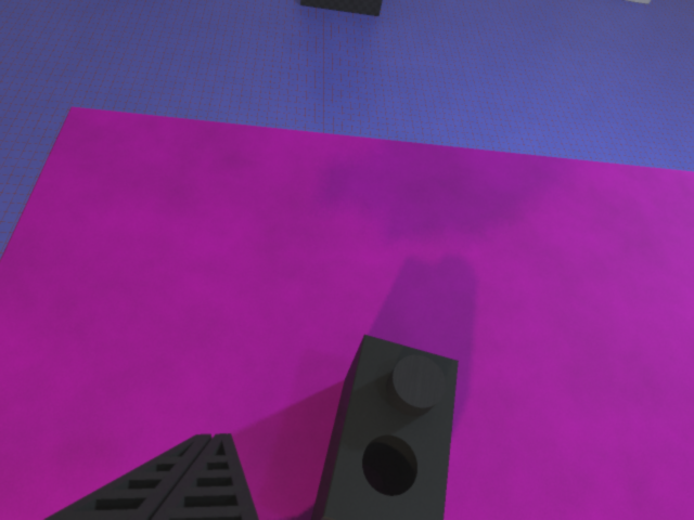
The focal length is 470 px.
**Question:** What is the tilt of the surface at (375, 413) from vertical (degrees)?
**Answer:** 90

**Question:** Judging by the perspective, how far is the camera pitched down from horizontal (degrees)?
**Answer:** 55

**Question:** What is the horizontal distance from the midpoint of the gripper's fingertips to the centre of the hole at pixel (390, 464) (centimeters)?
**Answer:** 6.0

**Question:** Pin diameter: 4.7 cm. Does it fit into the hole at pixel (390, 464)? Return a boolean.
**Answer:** false

